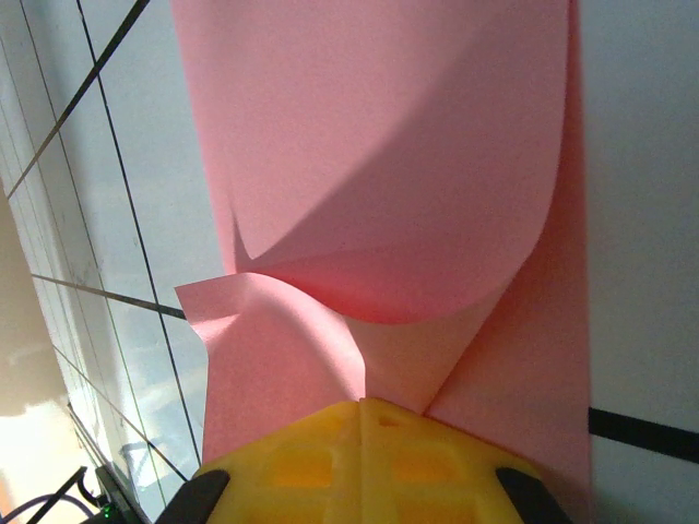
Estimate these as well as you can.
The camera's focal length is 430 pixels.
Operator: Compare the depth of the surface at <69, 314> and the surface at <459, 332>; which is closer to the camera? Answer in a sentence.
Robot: The surface at <459, 332> is in front.
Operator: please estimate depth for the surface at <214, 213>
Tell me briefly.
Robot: About 12.5 centimeters.
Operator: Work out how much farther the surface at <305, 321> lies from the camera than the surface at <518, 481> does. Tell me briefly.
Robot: 3.9 centimeters.
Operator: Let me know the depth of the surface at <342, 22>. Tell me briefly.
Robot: Estimated at 7.2 centimeters.
